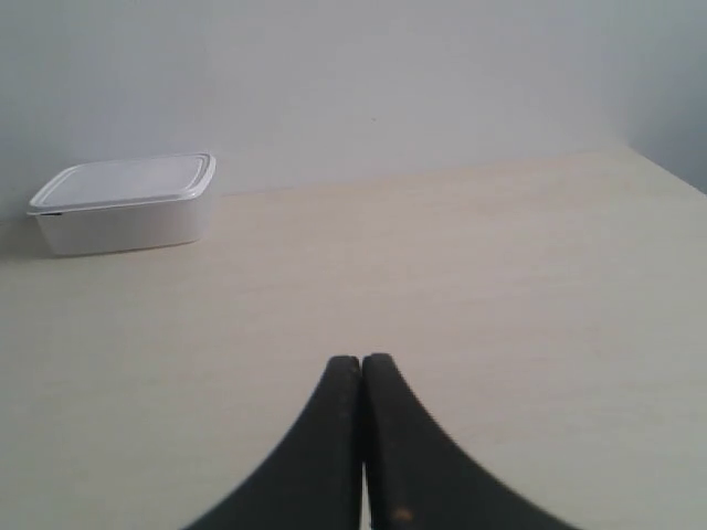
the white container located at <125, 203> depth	57.4 cm
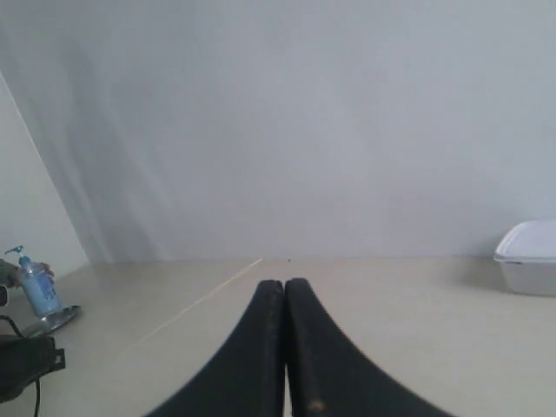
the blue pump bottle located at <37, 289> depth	102.4 cm
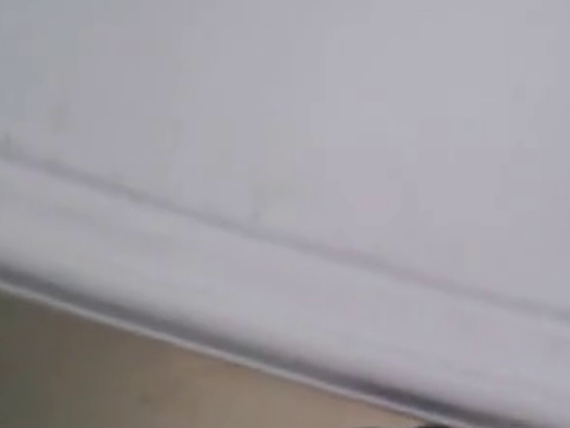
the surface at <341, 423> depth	17.7 cm
